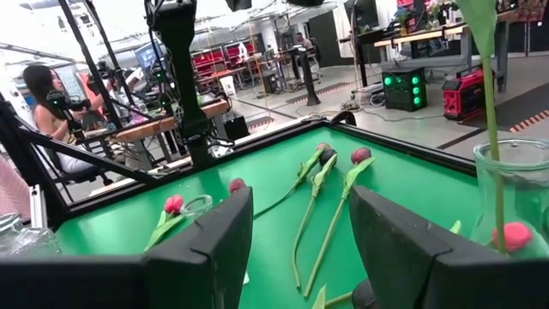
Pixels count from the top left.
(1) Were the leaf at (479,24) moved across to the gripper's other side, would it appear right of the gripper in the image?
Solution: no
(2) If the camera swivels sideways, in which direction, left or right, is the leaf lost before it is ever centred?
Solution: left
